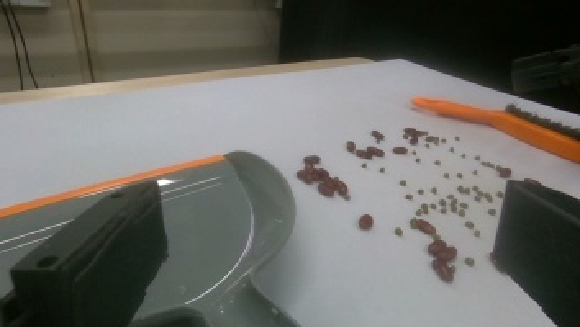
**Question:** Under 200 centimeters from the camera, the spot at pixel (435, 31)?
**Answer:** yes

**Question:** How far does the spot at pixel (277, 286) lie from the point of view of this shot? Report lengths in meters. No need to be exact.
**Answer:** 0.19 meters

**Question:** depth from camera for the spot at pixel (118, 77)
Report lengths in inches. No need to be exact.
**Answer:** 57 inches

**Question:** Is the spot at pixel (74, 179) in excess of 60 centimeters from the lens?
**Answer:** no

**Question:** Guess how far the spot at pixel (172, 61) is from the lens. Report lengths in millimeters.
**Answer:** 1568 millimeters

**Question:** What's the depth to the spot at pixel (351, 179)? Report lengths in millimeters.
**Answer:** 300 millimeters

